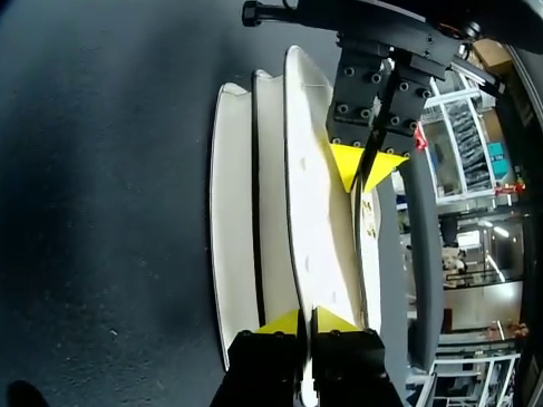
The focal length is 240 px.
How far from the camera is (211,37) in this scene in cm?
15.6

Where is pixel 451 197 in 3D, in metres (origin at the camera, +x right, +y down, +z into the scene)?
(1.908, -0.095, 2.000)

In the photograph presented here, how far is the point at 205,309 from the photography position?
119mm

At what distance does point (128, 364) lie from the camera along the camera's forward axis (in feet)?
0.26

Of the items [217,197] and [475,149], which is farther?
[475,149]

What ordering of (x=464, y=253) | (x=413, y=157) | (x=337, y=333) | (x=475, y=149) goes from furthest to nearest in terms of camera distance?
(x=464, y=253), (x=475, y=149), (x=413, y=157), (x=337, y=333)

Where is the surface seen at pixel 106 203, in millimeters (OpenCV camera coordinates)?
(-80, -2, 93)

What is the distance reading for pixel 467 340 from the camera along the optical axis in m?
1.75

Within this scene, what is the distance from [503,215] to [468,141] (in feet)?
3.00

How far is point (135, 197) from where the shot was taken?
10.5 cm

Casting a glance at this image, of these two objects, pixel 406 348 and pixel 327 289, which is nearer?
pixel 327 289

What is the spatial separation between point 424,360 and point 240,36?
1276mm

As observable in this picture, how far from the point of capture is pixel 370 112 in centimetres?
11.4

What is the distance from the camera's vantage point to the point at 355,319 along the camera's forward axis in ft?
0.47

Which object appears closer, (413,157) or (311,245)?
(311,245)

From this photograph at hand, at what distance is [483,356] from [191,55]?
334.9cm

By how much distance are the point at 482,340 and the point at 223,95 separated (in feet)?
10.97

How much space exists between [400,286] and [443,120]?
10.044ft

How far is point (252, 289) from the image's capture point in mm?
135

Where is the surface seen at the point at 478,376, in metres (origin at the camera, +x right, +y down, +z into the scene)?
(2.825, 2.439, 1.622)

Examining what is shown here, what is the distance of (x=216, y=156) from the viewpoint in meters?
0.14

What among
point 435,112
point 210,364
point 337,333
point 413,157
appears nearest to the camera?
point 337,333

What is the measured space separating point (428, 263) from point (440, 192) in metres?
1.98
